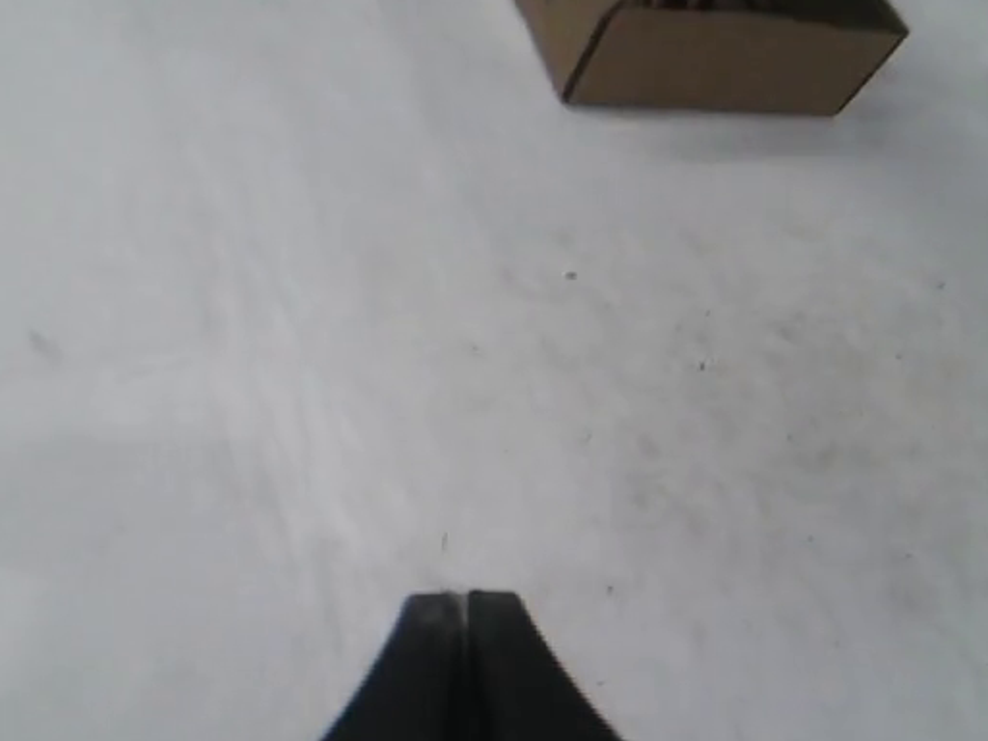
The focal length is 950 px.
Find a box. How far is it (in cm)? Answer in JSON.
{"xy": [705, 58], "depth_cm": 39.5}
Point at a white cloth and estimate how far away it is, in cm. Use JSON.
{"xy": [184, 363], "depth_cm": 26.9}
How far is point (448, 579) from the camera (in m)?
0.258
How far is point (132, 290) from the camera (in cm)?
27.6
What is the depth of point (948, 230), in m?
0.426
